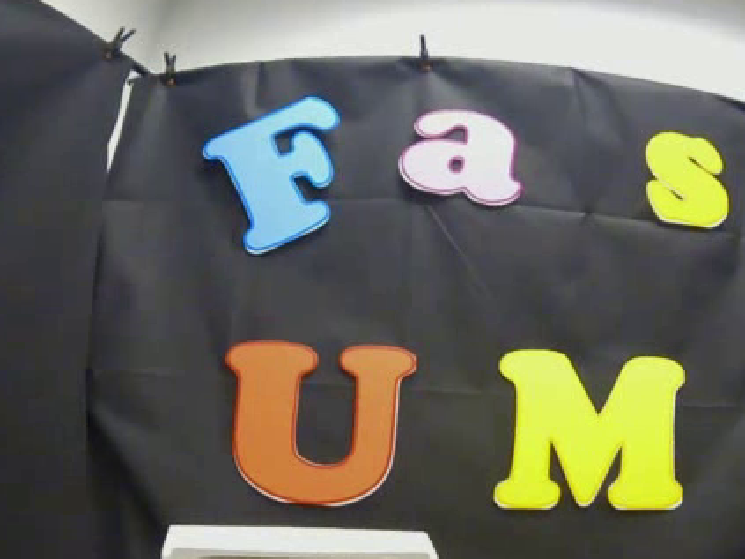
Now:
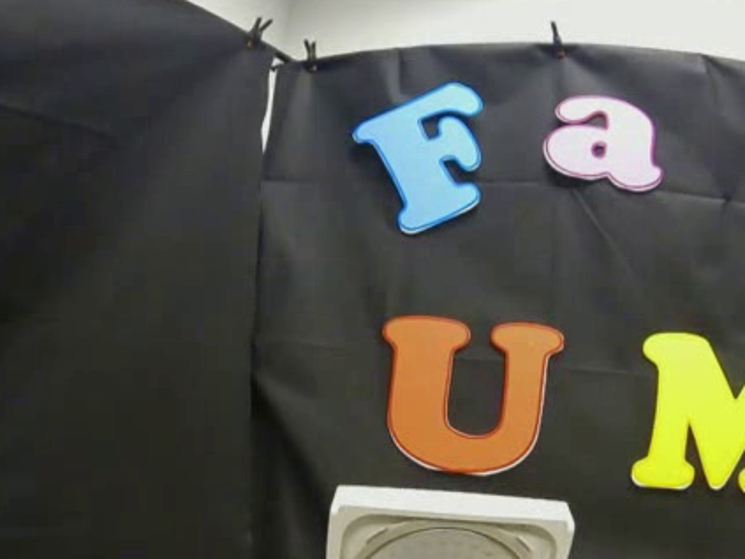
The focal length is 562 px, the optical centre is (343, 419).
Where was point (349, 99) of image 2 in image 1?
[202, 114]
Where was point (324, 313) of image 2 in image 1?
[165, 339]
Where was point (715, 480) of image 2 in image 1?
[583, 497]
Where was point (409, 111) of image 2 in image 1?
[262, 126]
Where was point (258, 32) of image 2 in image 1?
[118, 43]
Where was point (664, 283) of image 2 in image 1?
[521, 299]
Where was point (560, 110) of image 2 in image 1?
[420, 124]
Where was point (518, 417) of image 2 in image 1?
[371, 442]
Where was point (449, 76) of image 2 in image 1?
[308, 90]
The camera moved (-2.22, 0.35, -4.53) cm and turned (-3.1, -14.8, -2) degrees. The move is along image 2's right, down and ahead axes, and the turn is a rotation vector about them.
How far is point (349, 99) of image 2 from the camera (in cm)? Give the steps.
In image 1: (202, 114)
Lens distortion: too large to triangulate
Depth by eye ≈ 99.5 cm
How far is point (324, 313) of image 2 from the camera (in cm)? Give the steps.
In image 1: (165, 339)
Lens distortion: too large to triangulate
Depth by eye ≈ 101.3 cm
